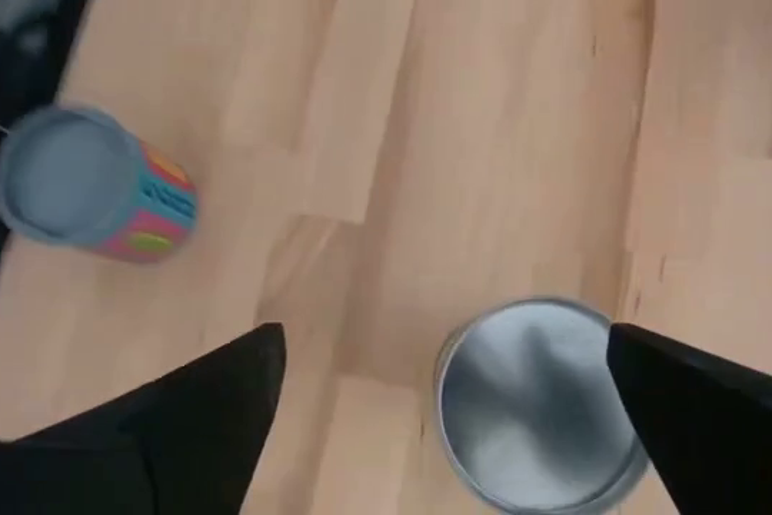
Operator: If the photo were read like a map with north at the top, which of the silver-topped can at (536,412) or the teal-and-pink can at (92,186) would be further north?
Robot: the teal-and-pink can
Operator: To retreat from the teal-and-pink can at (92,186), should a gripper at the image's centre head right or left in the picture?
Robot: right
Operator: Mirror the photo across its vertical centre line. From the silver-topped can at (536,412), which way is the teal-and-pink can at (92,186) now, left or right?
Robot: right
